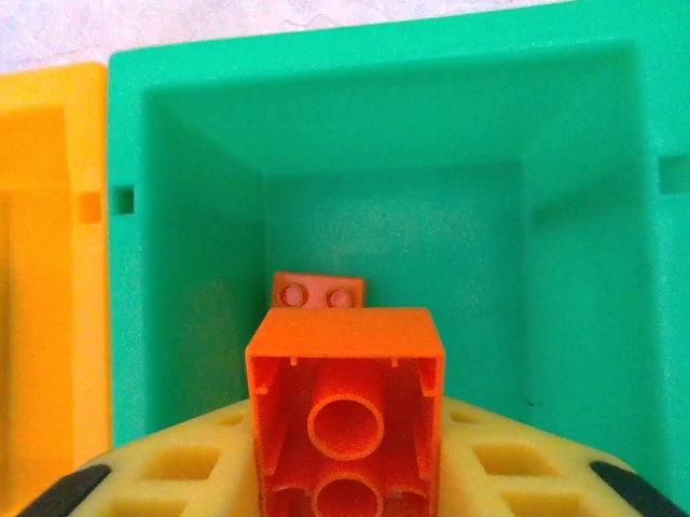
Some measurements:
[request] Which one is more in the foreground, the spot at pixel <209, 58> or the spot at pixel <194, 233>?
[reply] the spot at pixel <209, 58>
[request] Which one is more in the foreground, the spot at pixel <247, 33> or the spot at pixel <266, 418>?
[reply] the spot at pixel <266, 418>
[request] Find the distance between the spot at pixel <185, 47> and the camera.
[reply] approximately 9.2 centimeters
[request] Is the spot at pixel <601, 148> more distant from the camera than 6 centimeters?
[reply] yep
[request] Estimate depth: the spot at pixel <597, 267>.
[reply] approximately 9.7 centimeters
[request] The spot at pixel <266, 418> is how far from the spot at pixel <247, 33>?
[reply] approximately 15.9 centimeters
